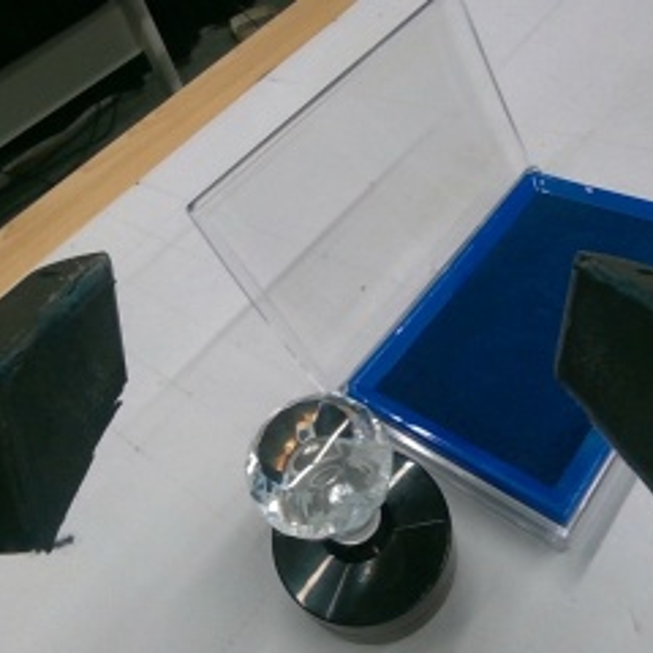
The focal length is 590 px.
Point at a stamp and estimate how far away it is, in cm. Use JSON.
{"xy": [330, 469], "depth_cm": 13.0}
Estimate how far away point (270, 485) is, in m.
0.13
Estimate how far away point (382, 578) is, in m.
0.16
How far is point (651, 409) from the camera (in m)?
0.09
